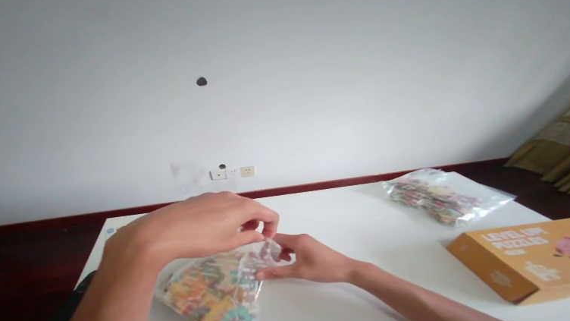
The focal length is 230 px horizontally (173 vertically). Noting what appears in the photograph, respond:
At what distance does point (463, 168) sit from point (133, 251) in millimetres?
2585

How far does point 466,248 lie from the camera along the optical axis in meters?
0.389

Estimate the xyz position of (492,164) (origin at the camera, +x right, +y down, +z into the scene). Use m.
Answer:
(1.609, 0.073, 2.123)

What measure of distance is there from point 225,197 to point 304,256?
0.562 ft

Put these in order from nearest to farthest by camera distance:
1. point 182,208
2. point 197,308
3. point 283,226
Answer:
1. point 182,208
2. point 197,308
3. point 283,226

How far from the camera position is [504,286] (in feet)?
1.086

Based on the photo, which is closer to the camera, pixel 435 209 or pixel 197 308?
pixel 197 308

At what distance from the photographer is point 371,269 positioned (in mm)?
288

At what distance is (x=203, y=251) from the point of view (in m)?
0.168

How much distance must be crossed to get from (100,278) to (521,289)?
0.496 m

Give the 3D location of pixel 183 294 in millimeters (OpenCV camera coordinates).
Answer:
(-142, 248, 271)

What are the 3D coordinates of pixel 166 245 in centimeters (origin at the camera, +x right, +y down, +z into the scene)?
(-8.6, 8.0, 14.9)

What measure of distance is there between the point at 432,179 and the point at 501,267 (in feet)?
1.079

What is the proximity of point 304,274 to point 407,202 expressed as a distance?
0.371 metres

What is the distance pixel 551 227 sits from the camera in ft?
1.377

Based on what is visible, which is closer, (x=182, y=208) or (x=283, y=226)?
(x=182, y=208)

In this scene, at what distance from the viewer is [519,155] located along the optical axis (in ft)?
6.416

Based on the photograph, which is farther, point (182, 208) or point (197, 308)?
point (197, 308)

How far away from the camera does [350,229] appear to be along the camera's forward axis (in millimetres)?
496

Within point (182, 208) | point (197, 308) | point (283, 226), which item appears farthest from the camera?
point (283, 226)

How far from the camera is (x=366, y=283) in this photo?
0.273 meters

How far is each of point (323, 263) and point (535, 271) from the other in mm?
285

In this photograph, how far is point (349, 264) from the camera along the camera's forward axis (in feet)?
0.951
